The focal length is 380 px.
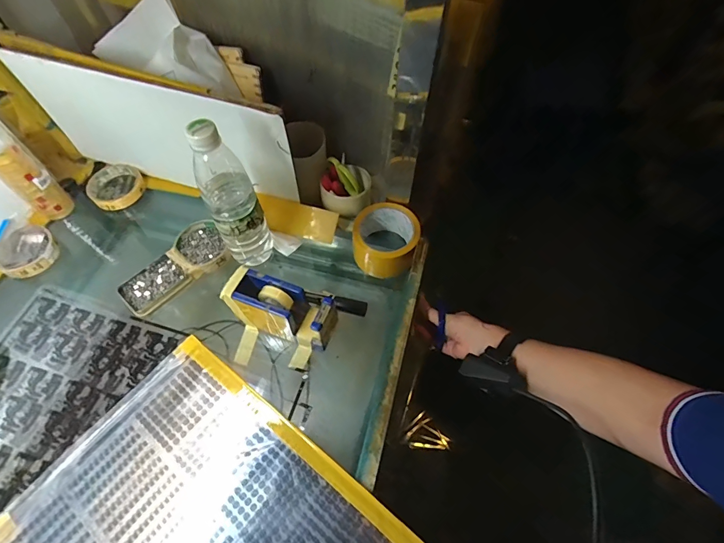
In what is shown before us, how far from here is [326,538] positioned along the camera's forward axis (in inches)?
15.97

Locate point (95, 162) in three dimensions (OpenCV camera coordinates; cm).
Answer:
(-48.4, -19.9, 69.1)

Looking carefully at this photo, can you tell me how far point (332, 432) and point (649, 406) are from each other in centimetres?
43.9

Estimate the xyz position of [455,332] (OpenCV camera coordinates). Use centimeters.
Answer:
(13.4, 8.7, 54.3)

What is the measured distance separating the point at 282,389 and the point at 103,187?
0.470 metres

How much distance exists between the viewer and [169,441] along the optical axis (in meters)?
0.454

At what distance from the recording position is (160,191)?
2.263ft

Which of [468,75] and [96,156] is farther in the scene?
[96,156]

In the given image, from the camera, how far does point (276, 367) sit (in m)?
0.677

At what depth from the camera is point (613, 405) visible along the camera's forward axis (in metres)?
0.368

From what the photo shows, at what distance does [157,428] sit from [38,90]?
53.1 centimetres

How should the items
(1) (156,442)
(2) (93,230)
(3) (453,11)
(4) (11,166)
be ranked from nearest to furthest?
(3) (453,11) < (1) (156,442) < (4) (11,166) < (2) (93,230)

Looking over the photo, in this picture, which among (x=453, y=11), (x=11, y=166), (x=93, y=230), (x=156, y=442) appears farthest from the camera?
(x=93, y=230)

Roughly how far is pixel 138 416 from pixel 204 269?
209 millimetres

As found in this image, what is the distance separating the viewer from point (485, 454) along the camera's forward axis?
114.1 centimetres

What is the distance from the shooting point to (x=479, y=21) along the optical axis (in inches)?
15.59

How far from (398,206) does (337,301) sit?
170 mm

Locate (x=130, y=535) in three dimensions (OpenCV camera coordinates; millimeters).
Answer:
(-248, 283, 407)

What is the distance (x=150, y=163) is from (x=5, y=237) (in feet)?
0.809

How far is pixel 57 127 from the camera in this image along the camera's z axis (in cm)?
62.9

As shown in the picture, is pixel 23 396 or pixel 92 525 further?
pixel 23 396

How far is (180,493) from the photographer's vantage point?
0.427m

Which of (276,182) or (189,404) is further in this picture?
(276,182)
